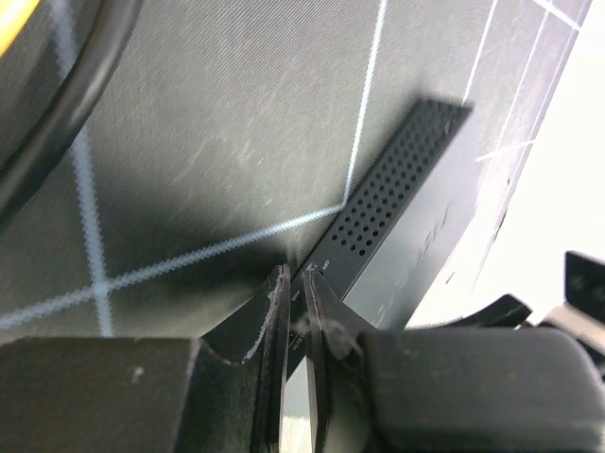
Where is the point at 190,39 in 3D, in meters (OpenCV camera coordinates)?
(-0.027, -0.045, 0.087)

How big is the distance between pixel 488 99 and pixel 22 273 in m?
0.27

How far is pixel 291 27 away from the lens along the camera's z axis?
0.11 m

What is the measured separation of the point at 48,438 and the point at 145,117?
74 millimetres

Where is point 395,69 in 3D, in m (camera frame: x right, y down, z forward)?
(0.038, -0.066, 0.153)

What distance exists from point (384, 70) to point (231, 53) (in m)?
0.07

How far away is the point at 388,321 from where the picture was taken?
20.1 centimetres

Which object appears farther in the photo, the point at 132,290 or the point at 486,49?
the point at 486,49

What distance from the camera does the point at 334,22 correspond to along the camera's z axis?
0.386ft

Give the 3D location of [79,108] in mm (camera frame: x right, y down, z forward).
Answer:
(-44, -24, 72)

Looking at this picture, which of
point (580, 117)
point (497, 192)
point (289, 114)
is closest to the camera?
point (289, 114)

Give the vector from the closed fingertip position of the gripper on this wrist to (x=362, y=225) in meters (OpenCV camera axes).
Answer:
(0.029, -0.020, 0.010)

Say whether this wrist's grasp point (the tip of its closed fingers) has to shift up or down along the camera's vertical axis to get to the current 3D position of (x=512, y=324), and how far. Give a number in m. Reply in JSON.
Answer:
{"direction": "down", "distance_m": 0.046}

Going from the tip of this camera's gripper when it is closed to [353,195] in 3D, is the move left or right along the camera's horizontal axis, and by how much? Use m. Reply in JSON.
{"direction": "right", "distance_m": 0.026}

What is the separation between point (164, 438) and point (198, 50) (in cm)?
8.6

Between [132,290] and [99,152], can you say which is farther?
[132,290]

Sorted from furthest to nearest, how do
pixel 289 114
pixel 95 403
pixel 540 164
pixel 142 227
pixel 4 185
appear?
pixel 540 164
pixel 289 114
pixel 142 227
pixel 4 185
pixel 95 403

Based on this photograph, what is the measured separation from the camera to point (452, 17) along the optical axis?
0.558ft

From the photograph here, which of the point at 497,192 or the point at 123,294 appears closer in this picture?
the point at 123,294

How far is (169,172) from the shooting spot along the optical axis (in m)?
0.10

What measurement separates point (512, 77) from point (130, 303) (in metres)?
0.29

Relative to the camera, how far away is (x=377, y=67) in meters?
0.14

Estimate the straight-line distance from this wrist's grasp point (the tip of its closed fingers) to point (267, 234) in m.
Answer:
0.02

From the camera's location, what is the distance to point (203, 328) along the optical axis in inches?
5.17

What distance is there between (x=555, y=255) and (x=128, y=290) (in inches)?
20.41

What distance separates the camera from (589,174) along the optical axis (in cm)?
41.8

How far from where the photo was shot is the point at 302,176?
5.40 inches
